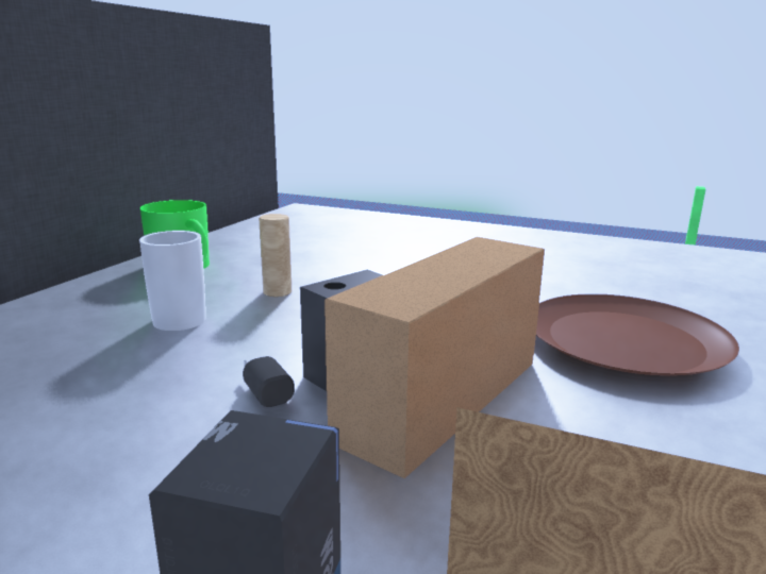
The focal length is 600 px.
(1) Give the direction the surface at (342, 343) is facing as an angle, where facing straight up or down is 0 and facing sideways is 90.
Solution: 90°
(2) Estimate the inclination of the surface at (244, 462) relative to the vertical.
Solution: 90°
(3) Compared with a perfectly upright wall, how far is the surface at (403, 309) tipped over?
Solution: 90°
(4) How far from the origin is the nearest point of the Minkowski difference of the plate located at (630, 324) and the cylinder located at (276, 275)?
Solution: 251mm
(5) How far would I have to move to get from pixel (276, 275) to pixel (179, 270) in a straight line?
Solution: 119mm
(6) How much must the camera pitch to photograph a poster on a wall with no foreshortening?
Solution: 19°
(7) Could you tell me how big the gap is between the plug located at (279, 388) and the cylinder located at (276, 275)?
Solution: 173mm
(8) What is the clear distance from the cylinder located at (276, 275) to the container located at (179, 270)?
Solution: 73mm
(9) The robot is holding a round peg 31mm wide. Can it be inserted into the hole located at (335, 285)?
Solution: no
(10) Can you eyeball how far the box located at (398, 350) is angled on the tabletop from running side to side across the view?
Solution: 54°
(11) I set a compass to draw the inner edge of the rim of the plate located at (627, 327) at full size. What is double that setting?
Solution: 173mm
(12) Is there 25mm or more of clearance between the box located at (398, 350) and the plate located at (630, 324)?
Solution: no
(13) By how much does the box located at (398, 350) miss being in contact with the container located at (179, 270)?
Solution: 221mm
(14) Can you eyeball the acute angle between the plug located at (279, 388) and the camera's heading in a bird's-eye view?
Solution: 30°
